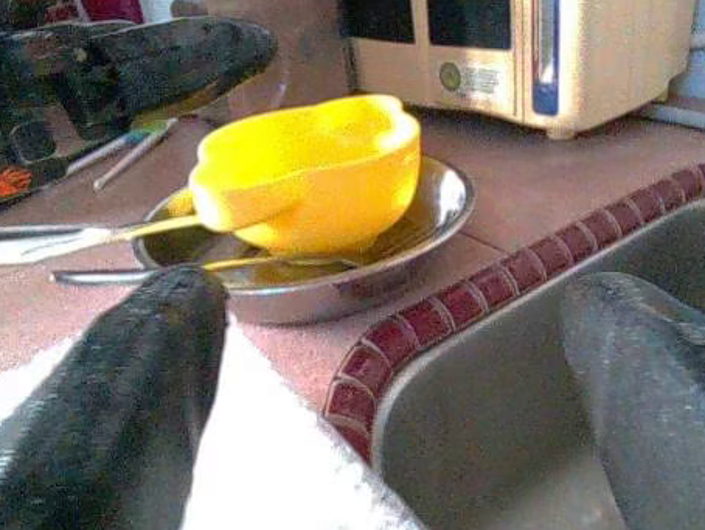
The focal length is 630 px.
d(the spot at [590, 27], the spot at [334, 260]) (cm) = 20.1
the spot at [548, 111] observed depth (cm) = 37.4
camera depth of the spot at [53, 246] (cm) = 26.5
the spot at [53, 246] to the spot at [11, 434] straight line (cm) = 22.6
camera depth of the spot at [50, 212] (cm) = 44.0
